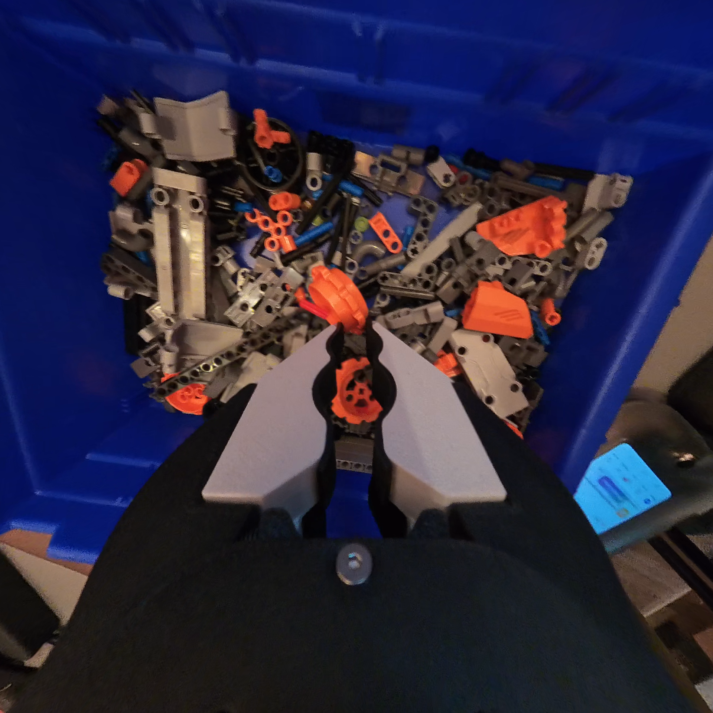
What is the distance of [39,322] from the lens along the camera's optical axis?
139 millimetres

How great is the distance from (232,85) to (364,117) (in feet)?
0.182

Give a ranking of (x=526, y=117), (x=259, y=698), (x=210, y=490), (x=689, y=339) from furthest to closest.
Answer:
1. (x=689, y=339)
2. (x=526, y=117)
3. (x=210, y=490)
4. (x=259, y=698)

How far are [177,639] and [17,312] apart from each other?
0.161 metres

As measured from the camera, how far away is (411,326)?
0.171m

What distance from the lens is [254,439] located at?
76 millimetres

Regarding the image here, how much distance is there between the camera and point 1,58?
0.111 meters

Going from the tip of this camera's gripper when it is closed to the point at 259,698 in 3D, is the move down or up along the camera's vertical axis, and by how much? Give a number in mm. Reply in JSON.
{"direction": "down", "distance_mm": 58}

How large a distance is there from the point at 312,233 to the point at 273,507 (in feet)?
0.479

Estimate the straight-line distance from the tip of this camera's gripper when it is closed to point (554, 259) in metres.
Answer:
0.118

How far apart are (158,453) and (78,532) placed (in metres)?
0.051

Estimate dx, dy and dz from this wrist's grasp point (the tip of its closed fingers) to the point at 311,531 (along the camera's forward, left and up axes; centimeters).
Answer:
(0.2, 2.3, -10.5)

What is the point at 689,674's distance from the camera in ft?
3.736

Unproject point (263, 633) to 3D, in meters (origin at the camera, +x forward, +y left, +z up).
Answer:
(0.042, 0.013, -0.039)

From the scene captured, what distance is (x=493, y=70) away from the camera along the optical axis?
0.093 metres

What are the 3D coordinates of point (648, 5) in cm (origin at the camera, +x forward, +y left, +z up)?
(6.7, -6.5, 7.9)

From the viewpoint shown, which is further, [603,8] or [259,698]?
[603,8]

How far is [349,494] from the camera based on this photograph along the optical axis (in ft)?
0.583

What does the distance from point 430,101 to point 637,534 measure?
30.7 cm

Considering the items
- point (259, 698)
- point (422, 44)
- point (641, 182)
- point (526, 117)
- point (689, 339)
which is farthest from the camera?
point (689, 339)

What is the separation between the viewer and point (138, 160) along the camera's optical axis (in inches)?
5.91

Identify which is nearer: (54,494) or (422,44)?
(422,44)

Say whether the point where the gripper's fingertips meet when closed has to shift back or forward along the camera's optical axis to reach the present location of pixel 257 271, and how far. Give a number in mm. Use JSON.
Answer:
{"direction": "forward", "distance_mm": 27}

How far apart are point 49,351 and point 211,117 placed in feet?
0.446

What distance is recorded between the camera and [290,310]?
174mm

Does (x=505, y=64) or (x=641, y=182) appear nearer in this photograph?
(x=505, y=64)

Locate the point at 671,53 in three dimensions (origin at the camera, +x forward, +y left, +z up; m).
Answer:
(0.078, -0.082, 0.078)
